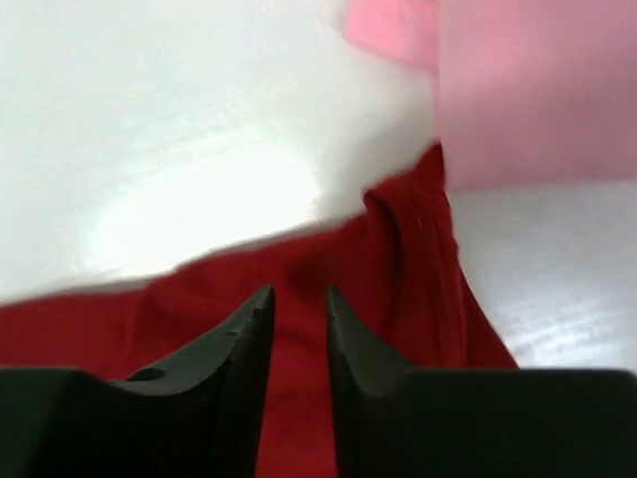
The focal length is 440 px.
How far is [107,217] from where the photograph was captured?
18.0 centimetres

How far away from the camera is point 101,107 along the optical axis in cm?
16.9

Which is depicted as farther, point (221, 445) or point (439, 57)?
point (439, 57)

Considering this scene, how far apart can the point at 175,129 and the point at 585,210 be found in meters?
0.155

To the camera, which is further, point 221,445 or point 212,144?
point 212,144

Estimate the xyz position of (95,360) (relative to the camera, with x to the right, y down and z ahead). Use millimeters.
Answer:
(-98, 53, 190)

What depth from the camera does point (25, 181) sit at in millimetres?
181

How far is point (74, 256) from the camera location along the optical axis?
0.187 m

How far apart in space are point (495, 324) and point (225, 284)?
108 millimetres

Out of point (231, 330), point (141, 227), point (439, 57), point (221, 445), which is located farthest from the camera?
point (141, 227)

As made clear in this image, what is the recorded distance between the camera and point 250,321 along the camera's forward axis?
10.9cm

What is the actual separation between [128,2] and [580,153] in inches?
6.37

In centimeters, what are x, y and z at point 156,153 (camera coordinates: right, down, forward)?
(-6.4, -3.4, 17.1)

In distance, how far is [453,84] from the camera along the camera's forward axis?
13.6 centimetres

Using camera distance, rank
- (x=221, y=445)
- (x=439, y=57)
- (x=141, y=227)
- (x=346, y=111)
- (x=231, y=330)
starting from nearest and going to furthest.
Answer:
(x=221, y=445), (x=231, y=330), (x=439, y=57), (x=346, y=111), (x=141, y=227)

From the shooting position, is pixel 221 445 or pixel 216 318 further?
pixel 216 318

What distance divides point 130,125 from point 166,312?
0.249 ft

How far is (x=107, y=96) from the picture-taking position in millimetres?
168

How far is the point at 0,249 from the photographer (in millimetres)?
191

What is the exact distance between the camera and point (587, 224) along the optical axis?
15.7 centimetres

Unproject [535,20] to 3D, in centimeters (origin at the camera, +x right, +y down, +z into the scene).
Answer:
(5.6, -5.7, 11.3)

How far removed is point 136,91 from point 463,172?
125 millimetres
